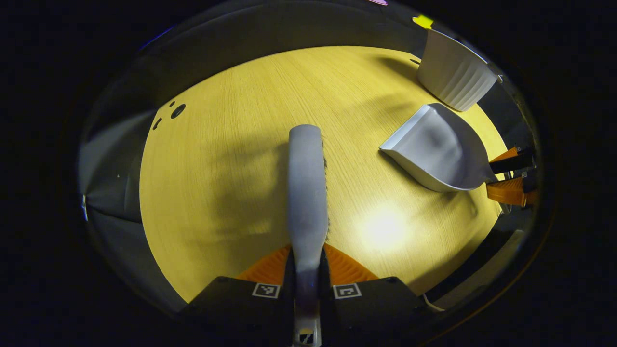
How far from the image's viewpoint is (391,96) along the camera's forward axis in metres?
0.226

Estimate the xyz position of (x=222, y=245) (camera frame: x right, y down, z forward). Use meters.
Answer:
(-0.110, 0.101, 0.158)

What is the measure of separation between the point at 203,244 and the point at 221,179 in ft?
0.359

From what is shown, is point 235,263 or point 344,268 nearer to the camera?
point 344,268

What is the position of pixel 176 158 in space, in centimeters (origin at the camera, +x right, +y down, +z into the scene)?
(-22.8, -3.6, 19.3)

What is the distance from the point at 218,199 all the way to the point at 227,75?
0.332 m

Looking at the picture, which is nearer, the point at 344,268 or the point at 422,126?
the point at 344,268

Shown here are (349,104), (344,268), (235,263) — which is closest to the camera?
(344,268)

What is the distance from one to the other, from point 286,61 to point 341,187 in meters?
0.344

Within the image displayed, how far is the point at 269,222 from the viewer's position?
16.9cm

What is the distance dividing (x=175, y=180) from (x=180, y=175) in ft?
0.045

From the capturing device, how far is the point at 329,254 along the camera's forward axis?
0.377ft

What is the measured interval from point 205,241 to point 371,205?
22.6 centimetres

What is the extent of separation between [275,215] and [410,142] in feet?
0.754

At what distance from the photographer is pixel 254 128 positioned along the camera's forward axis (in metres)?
0.203

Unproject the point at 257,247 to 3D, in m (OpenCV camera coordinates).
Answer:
(-0.061, 0.096, 0.159)

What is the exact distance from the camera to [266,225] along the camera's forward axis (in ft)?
0.549

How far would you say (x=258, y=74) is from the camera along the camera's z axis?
0.249m

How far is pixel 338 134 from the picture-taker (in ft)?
0.655

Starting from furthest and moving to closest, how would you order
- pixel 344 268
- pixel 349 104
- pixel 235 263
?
pixel 349 104 → pixel 235 263 → pixel 344 268

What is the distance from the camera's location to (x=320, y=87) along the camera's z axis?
0.748ft

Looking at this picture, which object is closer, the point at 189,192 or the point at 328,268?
the point at 328,268

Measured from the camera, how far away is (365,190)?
0.178 meters
